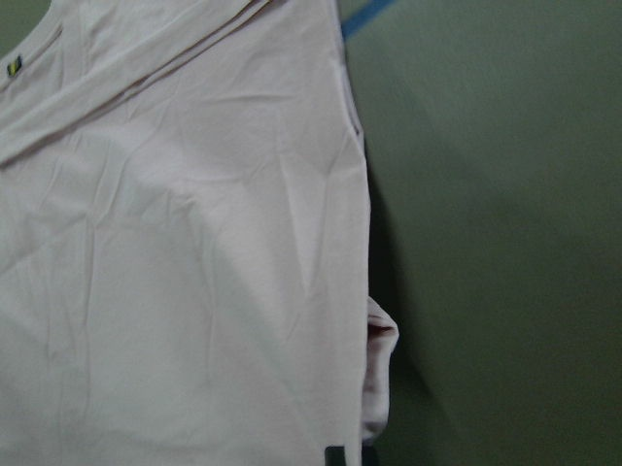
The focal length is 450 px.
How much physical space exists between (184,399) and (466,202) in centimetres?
19.5

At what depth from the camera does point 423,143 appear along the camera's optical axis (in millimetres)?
231

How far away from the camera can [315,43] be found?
0.840ft

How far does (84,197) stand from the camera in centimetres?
30.8

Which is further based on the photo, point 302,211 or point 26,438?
point 26,438

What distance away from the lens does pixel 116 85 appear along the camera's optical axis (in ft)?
1.00

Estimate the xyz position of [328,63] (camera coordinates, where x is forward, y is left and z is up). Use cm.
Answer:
(25.2, -0.9, 9.4)

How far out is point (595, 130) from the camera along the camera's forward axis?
8.03 inches

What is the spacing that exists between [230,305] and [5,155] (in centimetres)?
22.8

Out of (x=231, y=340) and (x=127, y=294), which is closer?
(x=231, y=340)

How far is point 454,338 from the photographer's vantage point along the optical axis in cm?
22.0

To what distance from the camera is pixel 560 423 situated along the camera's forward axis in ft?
0.66

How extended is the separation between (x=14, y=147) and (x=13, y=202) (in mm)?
42

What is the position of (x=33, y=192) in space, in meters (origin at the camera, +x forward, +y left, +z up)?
(0.326, 0.203, 0.028)

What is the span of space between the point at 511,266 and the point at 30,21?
0.38m

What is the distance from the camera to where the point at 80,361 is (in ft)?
0.98

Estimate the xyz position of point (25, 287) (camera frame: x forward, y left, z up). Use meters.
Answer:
(0.323, 0.206, -0.041)

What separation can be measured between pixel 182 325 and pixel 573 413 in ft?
0.69

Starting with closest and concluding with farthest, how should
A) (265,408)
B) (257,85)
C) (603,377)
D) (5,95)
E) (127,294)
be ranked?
1. (603,377)
2. (265,408)
3. (257,85)
4. (127,294)
5. (5,95)

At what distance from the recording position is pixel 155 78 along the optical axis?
0.957 ft

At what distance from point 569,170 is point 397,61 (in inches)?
3.97

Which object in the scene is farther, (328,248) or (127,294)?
(127,294)

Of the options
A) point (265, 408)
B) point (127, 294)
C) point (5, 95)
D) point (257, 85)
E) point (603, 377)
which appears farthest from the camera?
point (5, 95)
